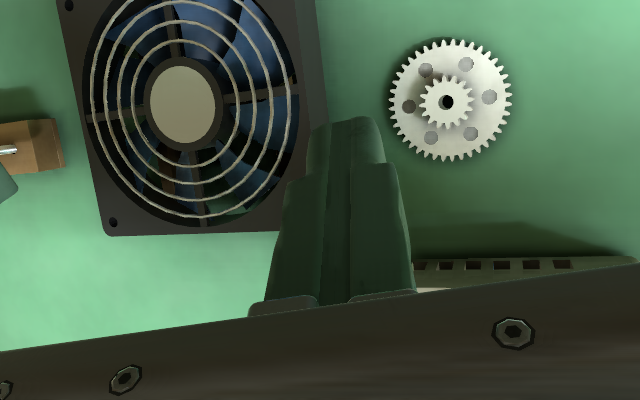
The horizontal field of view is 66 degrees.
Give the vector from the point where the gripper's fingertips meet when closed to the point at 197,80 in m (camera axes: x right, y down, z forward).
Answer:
(-0.063, -0.037, 0.064)

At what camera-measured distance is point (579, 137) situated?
206 millimetres

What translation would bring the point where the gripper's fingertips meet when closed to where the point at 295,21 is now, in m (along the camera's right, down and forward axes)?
(-0.019, -0.055, 0.044)

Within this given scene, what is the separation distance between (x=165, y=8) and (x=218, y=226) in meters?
0.099

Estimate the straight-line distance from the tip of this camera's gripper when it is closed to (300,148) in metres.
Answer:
0.058

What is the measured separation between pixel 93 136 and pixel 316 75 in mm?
118

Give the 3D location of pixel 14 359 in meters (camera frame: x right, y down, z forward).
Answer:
(-0.047, 0.025, 0.076)

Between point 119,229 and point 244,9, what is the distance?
4.92 inches

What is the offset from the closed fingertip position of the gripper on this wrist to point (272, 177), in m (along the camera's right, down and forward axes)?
(-0.030, 0.006, 0.068)

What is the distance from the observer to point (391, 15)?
22.1 centimetres

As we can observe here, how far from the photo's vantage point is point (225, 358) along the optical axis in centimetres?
6.5

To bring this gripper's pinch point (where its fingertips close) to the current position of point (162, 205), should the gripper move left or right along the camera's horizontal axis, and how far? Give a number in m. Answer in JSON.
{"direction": "left", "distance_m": 0.090}

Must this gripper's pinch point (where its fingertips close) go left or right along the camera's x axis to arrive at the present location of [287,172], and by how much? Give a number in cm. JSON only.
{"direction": "left", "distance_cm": 2.3}

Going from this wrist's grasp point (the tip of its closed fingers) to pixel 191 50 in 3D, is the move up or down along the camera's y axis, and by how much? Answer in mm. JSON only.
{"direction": "up", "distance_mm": 51}

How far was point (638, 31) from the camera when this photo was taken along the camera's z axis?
0.191 m

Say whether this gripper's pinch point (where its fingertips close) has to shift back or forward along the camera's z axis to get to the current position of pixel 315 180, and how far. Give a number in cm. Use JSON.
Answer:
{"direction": "back", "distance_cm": 3.2}

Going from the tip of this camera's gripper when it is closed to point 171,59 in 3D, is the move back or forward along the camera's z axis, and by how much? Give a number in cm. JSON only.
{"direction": "forward", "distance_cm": 6.7}

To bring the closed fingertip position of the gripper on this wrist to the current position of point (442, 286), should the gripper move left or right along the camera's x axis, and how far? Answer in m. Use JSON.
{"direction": "right", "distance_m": 0.041}

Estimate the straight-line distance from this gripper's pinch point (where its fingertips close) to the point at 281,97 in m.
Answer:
0.070

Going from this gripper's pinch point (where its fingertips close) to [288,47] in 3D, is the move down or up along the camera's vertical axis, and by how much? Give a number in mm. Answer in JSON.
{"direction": "up", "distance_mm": 46}
